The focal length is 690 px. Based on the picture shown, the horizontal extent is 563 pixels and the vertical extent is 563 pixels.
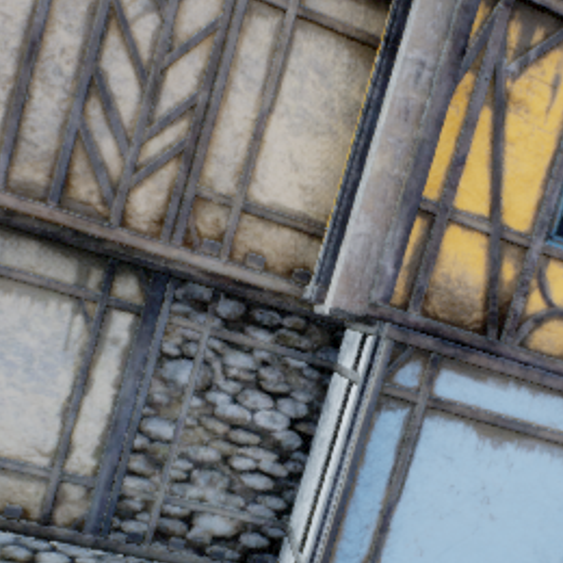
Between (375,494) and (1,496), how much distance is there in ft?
12.3

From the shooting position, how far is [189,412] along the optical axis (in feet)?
23.4

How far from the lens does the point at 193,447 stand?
712 centimetres

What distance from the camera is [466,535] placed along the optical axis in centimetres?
582

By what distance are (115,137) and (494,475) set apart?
4465 millimetres

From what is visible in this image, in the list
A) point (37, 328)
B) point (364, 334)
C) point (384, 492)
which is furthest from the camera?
point (37, 328)

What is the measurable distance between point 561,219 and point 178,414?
414cm

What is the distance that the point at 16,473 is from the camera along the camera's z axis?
692 cm

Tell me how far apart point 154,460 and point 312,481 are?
1.65m

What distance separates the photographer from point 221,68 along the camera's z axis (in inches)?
261

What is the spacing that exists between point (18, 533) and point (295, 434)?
2.90 metres

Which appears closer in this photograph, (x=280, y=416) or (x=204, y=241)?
(x=204, y=241)

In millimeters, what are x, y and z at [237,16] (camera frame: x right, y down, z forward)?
(-342, -2253, 6649)

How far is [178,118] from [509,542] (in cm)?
485

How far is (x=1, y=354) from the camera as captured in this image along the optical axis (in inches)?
273

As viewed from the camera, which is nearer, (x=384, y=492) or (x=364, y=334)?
(x=384, y=492)

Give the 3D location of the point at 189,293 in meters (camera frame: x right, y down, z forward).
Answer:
(-0.89, 0.17, 7.16)

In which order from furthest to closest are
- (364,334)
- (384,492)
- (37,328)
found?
(37,328) > (364,334) > (384,492)

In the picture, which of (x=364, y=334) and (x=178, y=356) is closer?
(x=364, y=334)

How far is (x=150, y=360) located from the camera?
278 inches

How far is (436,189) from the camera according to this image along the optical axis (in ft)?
19.5

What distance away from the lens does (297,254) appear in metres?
6.69

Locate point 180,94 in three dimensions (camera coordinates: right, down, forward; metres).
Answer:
(-0.84, -1.58, 6.61)
